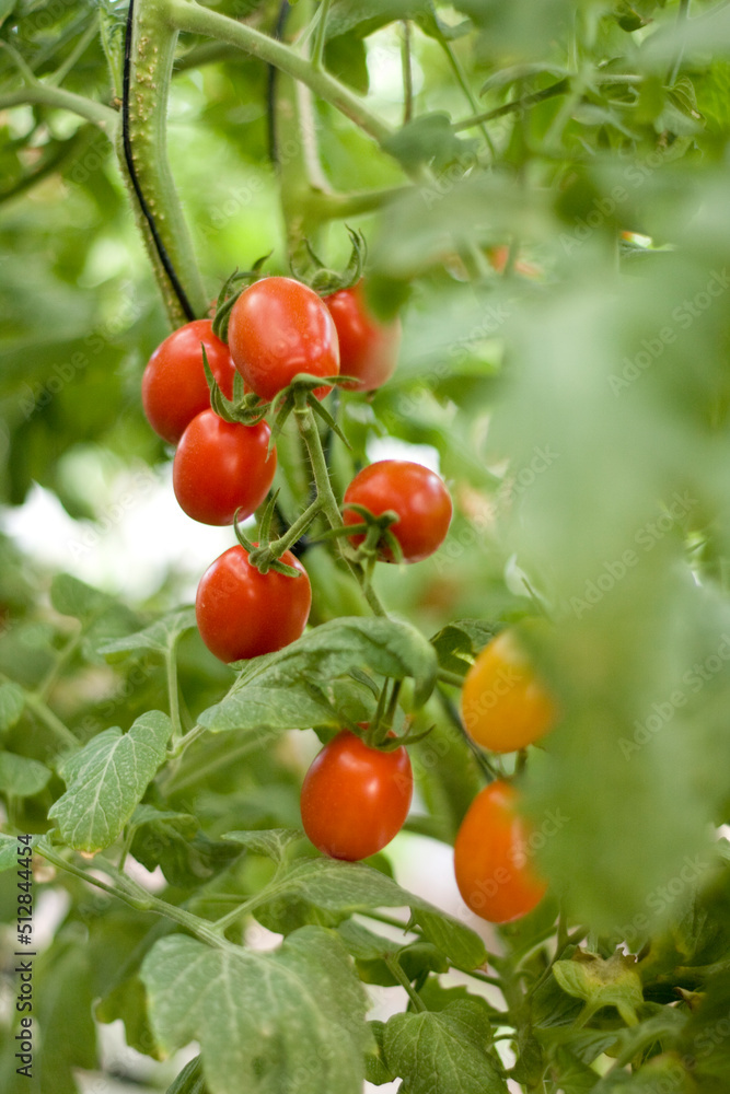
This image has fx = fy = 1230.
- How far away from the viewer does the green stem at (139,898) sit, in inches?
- I'd estimate 13.1in.
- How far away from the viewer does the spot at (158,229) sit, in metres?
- Maybe 0.377m.
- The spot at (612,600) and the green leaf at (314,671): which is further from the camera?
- The green leaf at (314,671) is further away.
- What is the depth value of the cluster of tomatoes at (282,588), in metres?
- Roughly 0.331m from the viewpoint.
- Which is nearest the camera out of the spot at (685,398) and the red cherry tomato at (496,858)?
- It looks like the spot at (685,398) is nearer.
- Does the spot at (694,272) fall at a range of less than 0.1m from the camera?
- nope
